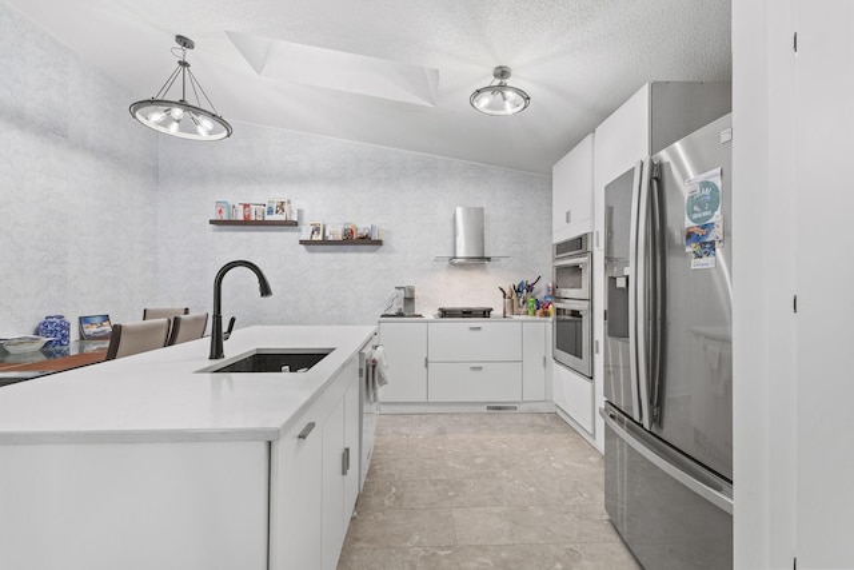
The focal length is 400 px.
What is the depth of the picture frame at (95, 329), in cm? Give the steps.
Edges: (78, 327), (111, 327)
True size ≈ 28.7 cm
Apparent size = 111 - 78 = 33 px
Distance = focal length * true size / apparent size = 400 * 28.7 / 33 = 347.9 cm
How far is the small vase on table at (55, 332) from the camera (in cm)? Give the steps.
Edges: (36, 330), (70, 330)
True size ≈ 25.9 cm
Apparent size = 70 - 36 = 34 px
Distance = focal length * true size / apparent size = 400 * 25.9 / 34 = 304.7 cm
